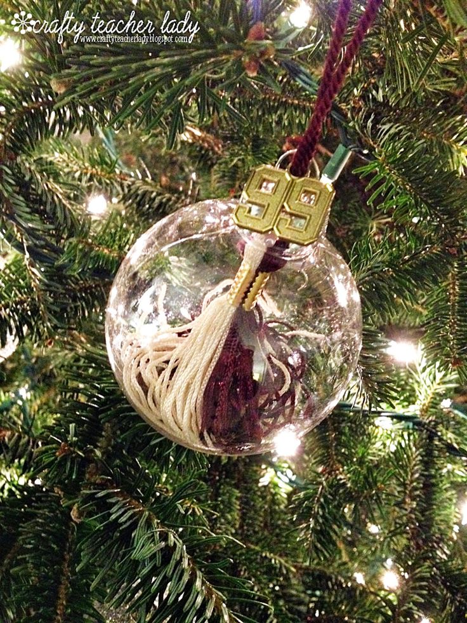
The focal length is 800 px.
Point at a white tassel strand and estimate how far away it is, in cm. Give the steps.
Pixel: (184, 358)
Opposite edges: (148, 421), (257, 240)
Apparent size = sqrt((257 - 148)^2 + (421 - 240)^2) = 211 px
True size ≈ 6.7 cm
Distance = focal length * true size / apparent size = 800 * 6.7 / 211 = 25.4 cm
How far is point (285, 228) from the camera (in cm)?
22.4
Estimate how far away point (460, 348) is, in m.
0.327
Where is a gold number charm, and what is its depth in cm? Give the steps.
Pixel: (283, 205)
Opposite edges: (240, 199), (328, 211)
Apparent size = sqrt((328 - 240)^2 + (211 - 199)^2) = 89 px
True size ≈ 2.5 cm
Distance = focal length * true size / apparent size = 800 * 2.5 / 89 = 22.5 cm
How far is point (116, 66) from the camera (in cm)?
23.4
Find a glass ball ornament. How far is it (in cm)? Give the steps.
Pixel: (252, 345)
Opposite edges: (111, 289), (349, 379)
Apparent size = sqrt((349 - 111)^2 + (379 - 289)^2) = 254 px
True size ≈ 8.2 cm
Distance = focal length * true size / apparent size = 800 * 8.2 / 254 = 25.8 cm
